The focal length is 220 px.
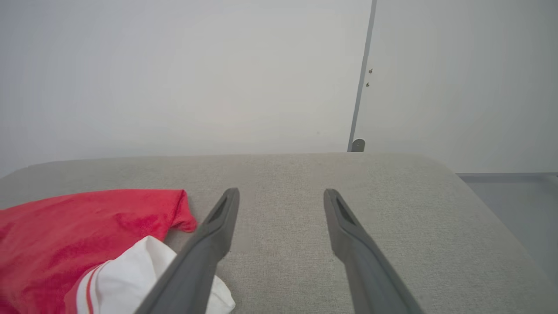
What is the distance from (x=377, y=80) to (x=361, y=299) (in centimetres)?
68.4

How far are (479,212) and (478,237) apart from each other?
0.061 meters

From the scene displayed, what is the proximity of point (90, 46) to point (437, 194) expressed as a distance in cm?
83.3

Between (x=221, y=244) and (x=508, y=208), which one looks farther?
(x=508, y=208)

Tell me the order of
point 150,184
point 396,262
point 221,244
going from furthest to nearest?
point 150,184, point 396,262, point 221,244

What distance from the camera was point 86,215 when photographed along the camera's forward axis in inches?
10.80

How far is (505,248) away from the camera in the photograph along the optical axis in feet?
0.951

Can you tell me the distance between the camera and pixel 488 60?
1.901ft

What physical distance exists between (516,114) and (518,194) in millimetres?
364

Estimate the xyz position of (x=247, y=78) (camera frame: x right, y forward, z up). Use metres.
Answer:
(-0.082, 0.575, 0.209)

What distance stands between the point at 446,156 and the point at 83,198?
1028mm

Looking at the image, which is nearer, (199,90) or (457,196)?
(457,196)

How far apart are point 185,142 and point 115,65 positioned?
269 millimetres

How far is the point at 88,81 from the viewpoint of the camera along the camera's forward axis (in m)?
0.571

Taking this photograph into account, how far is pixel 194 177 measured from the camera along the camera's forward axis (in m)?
0.424

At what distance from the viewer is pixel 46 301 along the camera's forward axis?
0.197 metres

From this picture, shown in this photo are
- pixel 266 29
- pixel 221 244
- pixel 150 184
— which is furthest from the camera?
pixel 266 29

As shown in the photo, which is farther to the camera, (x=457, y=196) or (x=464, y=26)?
(x=464, y=26)

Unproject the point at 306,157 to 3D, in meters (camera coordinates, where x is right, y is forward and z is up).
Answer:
(0.062, 0.477, -0.002)

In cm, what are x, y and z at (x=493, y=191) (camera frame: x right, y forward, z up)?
(87.3, 84.2, -13.9)

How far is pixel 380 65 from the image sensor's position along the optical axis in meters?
0.608

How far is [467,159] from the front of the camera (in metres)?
0.791

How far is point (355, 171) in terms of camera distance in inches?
16.94
